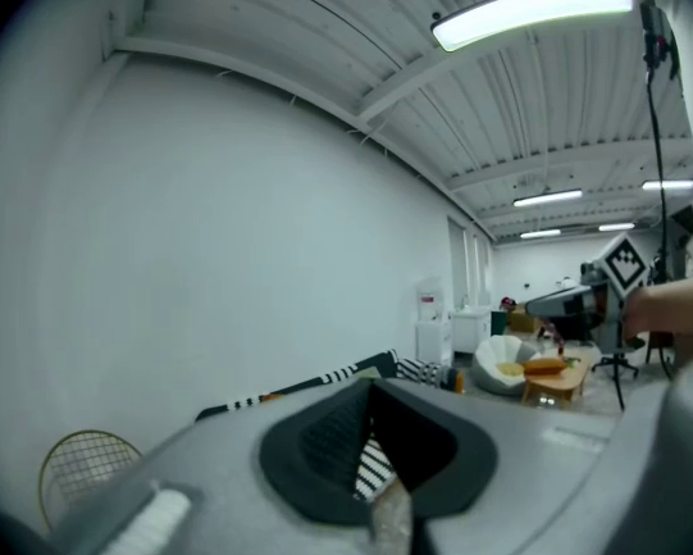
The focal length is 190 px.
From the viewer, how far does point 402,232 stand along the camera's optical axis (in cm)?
214.8

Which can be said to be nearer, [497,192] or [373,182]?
[373,182]

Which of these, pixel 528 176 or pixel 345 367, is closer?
pixel 345 367

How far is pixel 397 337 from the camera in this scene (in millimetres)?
1927

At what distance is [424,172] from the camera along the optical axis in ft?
7.65

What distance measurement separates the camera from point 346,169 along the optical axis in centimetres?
168.8

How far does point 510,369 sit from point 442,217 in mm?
2448

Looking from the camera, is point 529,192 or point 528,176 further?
point 529,192

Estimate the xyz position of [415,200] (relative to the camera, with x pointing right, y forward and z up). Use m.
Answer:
(0.911, 2.406, 1.040)

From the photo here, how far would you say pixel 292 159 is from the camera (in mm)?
1358

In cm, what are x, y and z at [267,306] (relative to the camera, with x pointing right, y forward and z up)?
(-50.3, 117.8, -18.3)

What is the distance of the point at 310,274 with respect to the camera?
4.565 feet

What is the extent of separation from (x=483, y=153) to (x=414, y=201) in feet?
3.92

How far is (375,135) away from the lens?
1.72 metres

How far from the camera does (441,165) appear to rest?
243.2 cm

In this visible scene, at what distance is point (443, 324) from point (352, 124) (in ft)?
7.41

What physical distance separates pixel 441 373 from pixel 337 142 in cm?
226.8

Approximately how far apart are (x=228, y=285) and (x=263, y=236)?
374 millimetres

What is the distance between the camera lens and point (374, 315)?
5.736ft

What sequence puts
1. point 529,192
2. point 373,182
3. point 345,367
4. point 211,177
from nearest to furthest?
1. point 211,177
2. point 345,367
3. point 373,182
4. point 529,192

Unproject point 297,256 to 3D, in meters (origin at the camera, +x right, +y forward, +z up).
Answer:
(-0.341, 1.341, 0.144)

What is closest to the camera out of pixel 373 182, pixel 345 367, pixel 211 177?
pixel 211 177

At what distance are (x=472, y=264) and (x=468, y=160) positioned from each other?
2.36 metres
